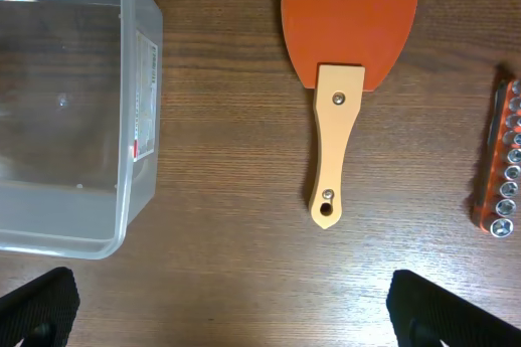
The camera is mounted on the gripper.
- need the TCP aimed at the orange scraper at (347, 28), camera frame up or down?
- Up.
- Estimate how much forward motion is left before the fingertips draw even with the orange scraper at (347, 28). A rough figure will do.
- 19 cm.
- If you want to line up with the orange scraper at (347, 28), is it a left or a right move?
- Right.
